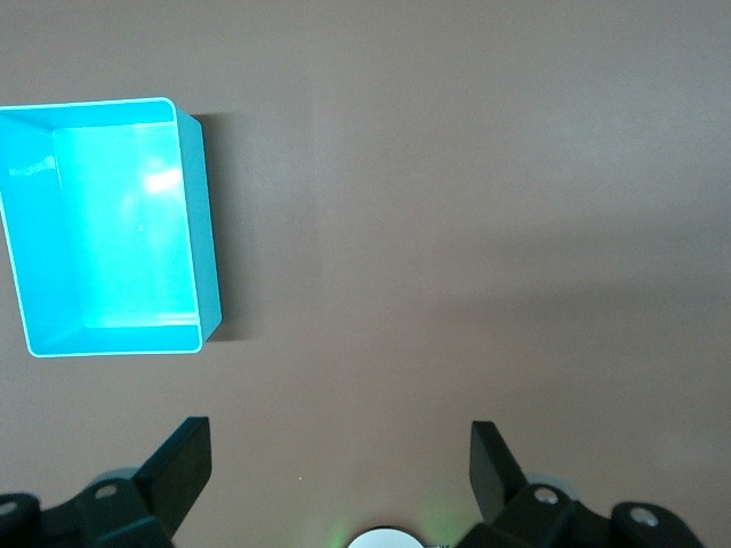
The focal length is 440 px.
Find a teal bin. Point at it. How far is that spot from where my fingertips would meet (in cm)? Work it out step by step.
Where the fingertips would meet: pixel (341, 446), depth ≈ 16.4 cm
Teal bin: pixel (105, 206), depth ≈ 65.1 cm
Ahead = object depth − fingertip depth = 65.1 − 16.4 = 48.7 cm
Right of the fingertips ≈ -38.0 cm
Down from the fingertips ≈ -17.0 cm
Total distance = √(ahead² + right² + down²) = √(48.7² + (-38.0)² + (-17.0)²) = 64.1 cm
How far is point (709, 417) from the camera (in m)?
0.677
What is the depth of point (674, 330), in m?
0.654
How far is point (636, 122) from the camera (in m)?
0.603
